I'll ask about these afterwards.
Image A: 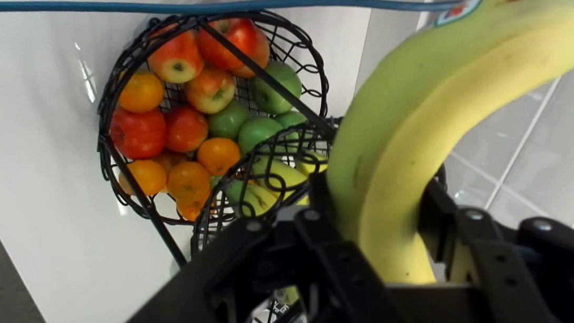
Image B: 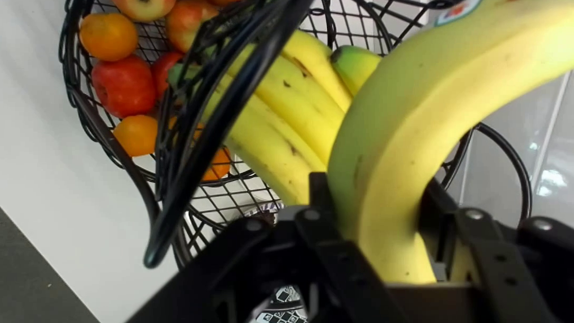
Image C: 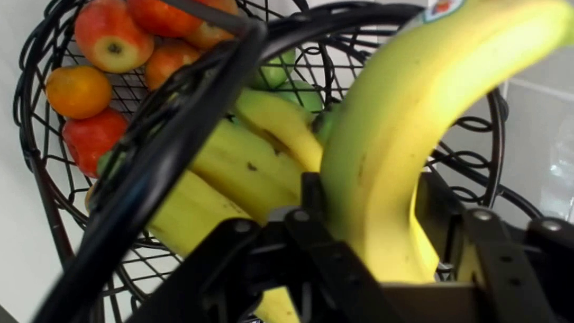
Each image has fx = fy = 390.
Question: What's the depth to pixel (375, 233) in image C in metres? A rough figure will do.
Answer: 0.14 m

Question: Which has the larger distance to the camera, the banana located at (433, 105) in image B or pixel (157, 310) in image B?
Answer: The banana located at (433, 105) in image B

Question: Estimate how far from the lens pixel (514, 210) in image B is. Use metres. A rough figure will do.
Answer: 0.59 m

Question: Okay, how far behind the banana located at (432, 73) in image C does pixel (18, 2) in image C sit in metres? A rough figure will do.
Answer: 0.23 m

